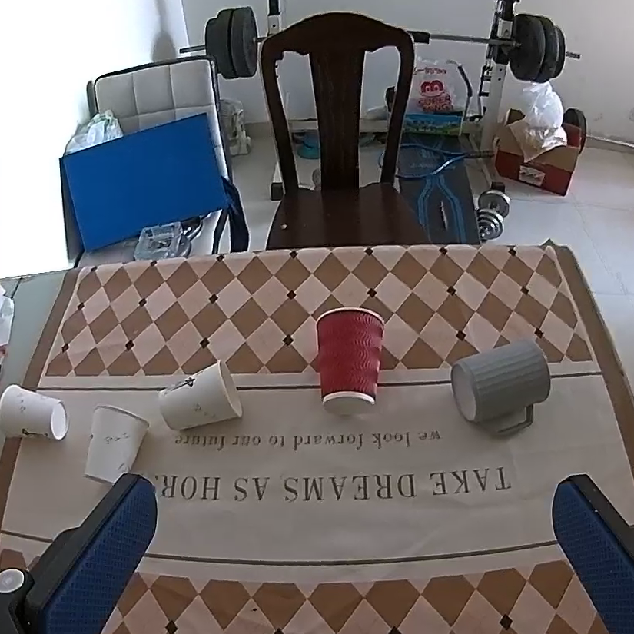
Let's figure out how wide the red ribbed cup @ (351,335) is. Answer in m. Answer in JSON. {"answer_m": 0.078}
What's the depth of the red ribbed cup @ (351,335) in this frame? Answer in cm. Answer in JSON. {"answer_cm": 57.7}
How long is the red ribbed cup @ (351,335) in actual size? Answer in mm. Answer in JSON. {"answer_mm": 129}
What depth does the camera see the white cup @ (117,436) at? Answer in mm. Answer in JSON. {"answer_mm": 512}
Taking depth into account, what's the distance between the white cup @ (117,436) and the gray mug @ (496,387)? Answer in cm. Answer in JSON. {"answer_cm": 45.6}
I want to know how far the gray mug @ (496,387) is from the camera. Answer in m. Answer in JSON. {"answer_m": 0.538}
